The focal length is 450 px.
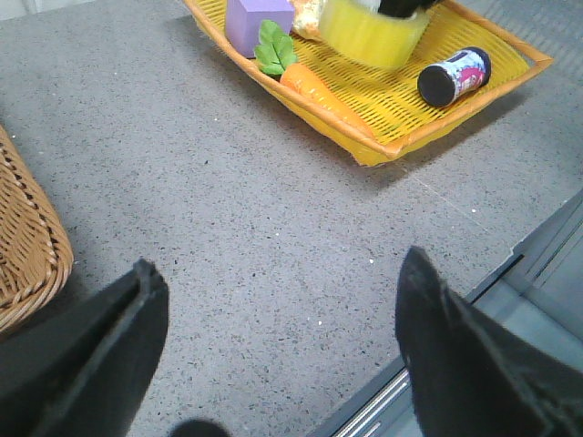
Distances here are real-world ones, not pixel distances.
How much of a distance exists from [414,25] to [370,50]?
0.050 meters

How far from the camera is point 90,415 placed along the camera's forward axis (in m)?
0.075

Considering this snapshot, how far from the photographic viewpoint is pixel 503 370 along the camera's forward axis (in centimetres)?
7.2

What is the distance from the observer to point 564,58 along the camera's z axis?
627 mm

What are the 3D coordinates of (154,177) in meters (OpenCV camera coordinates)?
(-0.127, -0.020, 0.411)

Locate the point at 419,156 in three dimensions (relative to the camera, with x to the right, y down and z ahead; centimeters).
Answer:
(13.0, -4.3, 45.7)

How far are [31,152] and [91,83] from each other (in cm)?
12.3

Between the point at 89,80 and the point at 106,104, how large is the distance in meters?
0.053

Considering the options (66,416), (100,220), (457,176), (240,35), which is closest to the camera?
(66,416)

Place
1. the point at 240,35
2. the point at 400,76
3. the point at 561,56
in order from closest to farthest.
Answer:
the point at 240,35 → the point at 400,76 → the point at 561,56

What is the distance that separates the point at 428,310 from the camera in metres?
0.095

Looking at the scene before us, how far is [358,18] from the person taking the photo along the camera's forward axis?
1.465 feet

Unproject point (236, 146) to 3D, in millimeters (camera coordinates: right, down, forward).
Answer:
(-56, -52, 448)

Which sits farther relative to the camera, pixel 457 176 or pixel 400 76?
pixel 400 76

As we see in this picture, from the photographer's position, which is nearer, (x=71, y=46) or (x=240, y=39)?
(x=240, y=39)

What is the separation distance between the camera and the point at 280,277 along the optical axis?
34.5 cm

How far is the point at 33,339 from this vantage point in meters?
0.073

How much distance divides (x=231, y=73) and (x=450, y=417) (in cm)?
50.3

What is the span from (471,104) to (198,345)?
312mm

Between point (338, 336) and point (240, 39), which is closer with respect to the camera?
point (338, 336)

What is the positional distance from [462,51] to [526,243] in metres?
0.231

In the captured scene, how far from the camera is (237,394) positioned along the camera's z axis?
28.3cm

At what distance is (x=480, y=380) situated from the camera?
0.077m
